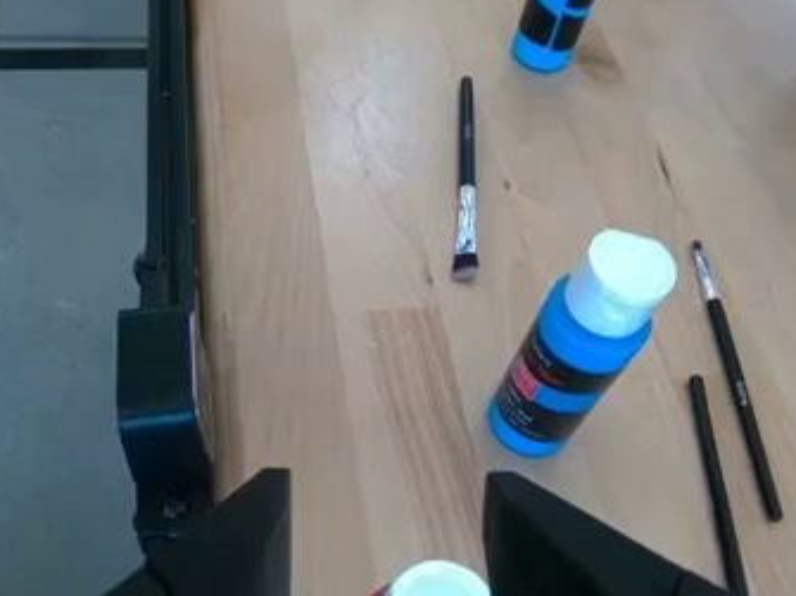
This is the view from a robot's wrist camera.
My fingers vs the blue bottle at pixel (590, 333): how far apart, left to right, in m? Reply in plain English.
From here, 0.071 meters right.
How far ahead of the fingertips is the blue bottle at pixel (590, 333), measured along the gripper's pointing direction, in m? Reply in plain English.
About 0.132 meters along the axis.
